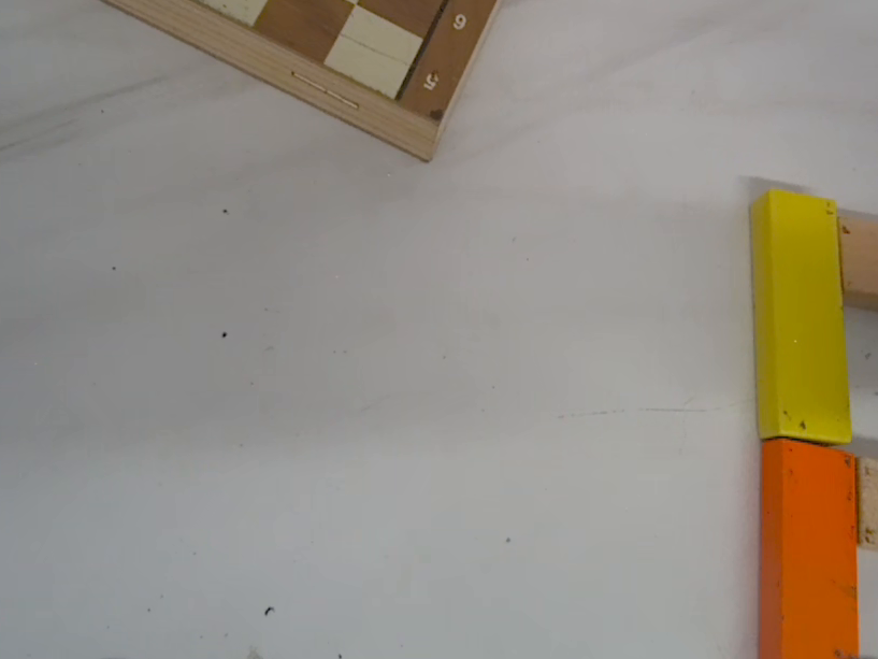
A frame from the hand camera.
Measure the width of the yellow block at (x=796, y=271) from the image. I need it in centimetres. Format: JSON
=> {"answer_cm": 3.3}
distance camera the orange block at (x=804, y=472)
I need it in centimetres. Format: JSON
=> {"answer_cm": 25.0}
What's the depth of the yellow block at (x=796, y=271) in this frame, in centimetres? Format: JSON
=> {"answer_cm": 27.1}
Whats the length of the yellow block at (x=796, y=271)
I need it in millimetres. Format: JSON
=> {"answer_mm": 88}
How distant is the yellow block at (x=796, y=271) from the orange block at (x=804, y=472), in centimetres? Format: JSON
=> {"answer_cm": 6.9}
